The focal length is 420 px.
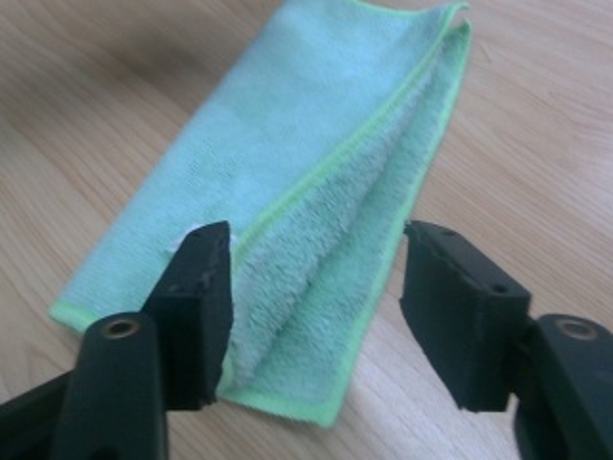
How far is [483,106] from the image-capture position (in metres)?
0.238

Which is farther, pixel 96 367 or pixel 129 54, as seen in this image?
pixel 129 54

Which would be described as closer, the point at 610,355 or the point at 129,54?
the point at 610,355

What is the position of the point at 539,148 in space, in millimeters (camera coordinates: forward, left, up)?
(221, -120, 42)

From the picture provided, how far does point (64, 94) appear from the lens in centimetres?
24.6

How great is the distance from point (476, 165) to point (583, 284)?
0.236ft

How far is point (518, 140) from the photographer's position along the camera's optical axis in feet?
0.736

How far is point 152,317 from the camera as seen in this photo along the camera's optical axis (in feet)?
0.236

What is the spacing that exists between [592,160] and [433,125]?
79mm

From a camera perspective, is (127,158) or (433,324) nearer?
(433,324)

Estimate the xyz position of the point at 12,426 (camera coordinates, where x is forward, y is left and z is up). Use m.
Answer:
(0.056, 0.042, -0.028)

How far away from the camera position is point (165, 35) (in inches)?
10.92

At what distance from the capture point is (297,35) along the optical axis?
25.4 cm

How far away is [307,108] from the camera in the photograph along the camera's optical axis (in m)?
0.227

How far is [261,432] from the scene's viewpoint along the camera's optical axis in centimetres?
14.9

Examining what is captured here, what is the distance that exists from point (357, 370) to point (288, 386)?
2.7cm

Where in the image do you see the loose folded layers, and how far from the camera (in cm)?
(328, 278), 18.1 cm

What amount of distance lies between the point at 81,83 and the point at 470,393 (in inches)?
10.74
